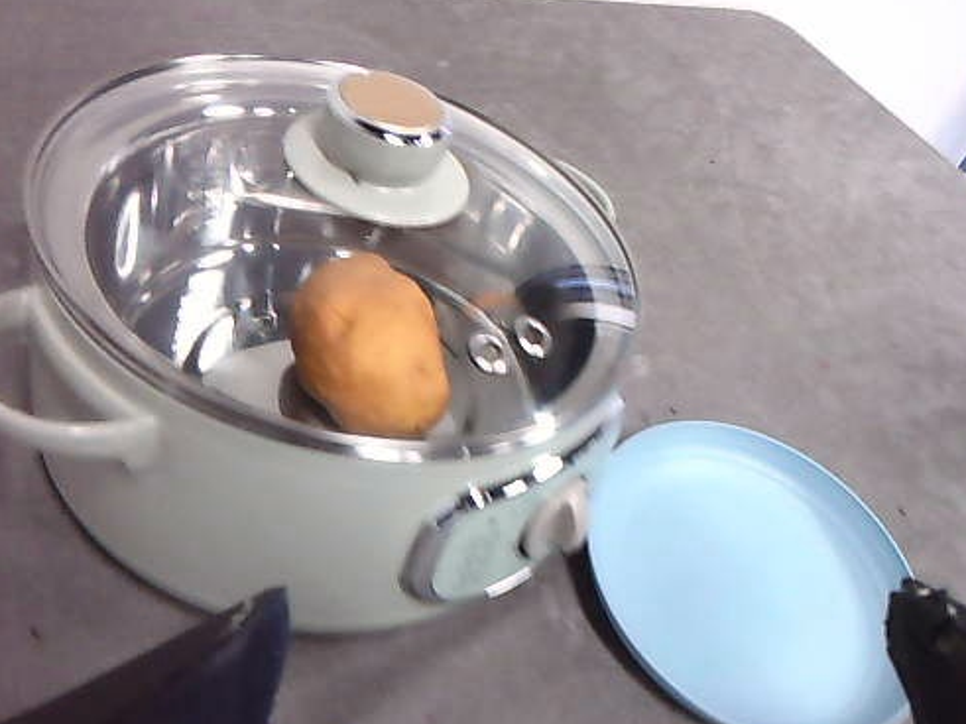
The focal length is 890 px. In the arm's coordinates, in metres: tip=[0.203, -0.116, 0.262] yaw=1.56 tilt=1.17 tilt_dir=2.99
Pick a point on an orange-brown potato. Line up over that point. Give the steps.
Orange-brown potato: at (366, 343)
Going straight down, the gripper lands: below the image
Gap right in the image: about -0.049 m
Gap up in the image: about 0.213 m
Image right, in the arm's axes = (cos(yaw), sin(yaw)) = (cos(1.56), sin(1.56)) = (0.011, 1.000)
Image up, in the arm's axes = (-sin(yaw), cos(yaw)) = (-1.000, 0.011)
Move = gap right * image right + gap up * image up = -0.049 * (0.011, 1.000) + 0.213 * (-1.000, 0.011) = (-0.214, -0.047) m
New position = tip + move = (0.203, -0.116) + (-0.214, -0.047) = (-0.011, -0.163) m
Distance to move = sqrt((-0.214)^2 + (-0.047)^2) = 0.219 m
Already lined up (within 0.02 m)? 0.219 >= 0.02, so no
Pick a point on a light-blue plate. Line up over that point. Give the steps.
Light-blue plate: at (746, 579)
Going straight down, the gripper lands: below the image
Gap right in the image: about 0.171 m
Gap up in the image: about 0.215 m
Image right, in the arm's axes = (cos(yaw), sin(yaw)) = (cos(1.56), sin(1.56)) = (0.011, 1.000)
Image up, in the arm's axes = (-sin(yaw), cos(yaw)) = (-1.000, 0.011)
Move = gap right * image right + gap up * image up = 0.171 * (0.011, 1.000) + 0.215 * (-1.000, 0.011) = (-0.213, 0.173) m
New position = tip + move = (0.203, -0.116) + (-0.213, 0.173) = (-0.010, 0.057) m
Distance to move = sqrt((-0.213)^2 + 0.173^2) = 0.274 m
Already lined up (within 0.02 m)? 0.274 >= 0.02, so no
